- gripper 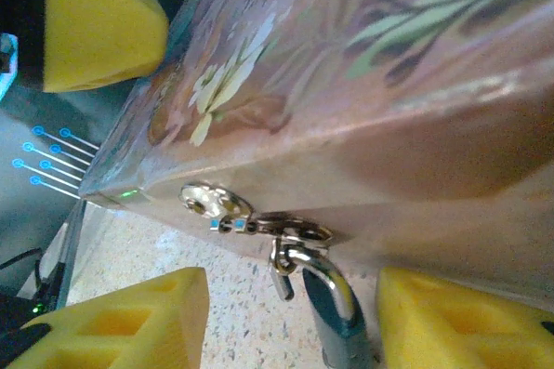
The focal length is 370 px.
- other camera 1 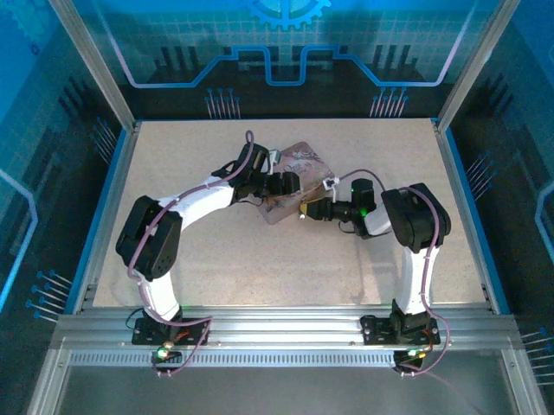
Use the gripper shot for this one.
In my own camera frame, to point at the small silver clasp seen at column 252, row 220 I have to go up.
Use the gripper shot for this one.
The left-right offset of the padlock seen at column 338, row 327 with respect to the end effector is 1.2 cm to the right.
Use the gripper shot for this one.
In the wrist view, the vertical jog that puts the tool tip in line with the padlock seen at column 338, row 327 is 0.6 cm down.
